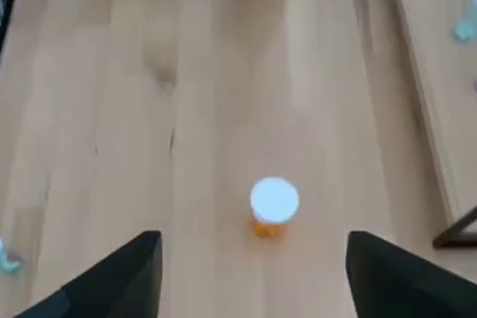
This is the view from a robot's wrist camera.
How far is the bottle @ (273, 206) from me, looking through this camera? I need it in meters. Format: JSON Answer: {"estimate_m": 0.417}
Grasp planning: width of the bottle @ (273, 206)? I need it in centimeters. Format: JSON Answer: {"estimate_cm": 4.2}
